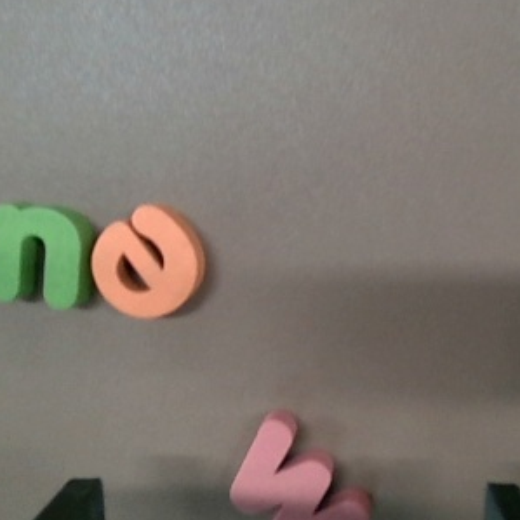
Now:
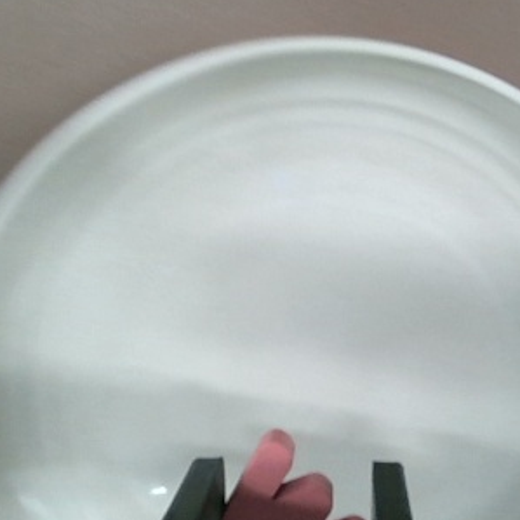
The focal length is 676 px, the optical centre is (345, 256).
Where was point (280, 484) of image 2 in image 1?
moved
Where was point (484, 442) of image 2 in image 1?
out of view
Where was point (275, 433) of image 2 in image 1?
moved
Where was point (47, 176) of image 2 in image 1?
out of view
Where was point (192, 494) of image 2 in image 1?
on the gripper
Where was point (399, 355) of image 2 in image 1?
out of view
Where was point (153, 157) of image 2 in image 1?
out of view
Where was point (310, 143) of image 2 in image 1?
out of view
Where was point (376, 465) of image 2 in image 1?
on the gripper
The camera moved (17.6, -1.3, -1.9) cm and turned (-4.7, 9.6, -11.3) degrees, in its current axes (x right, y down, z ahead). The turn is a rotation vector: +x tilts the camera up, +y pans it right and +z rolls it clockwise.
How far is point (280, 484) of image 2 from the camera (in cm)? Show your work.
Same point in image 1: it moved, so can't triangulate
Depth ≈ 15.5 cm
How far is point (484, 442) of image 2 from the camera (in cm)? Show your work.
Same point in image 1: out of view, so can't triangulate
Depth ≈ 20.3 cm
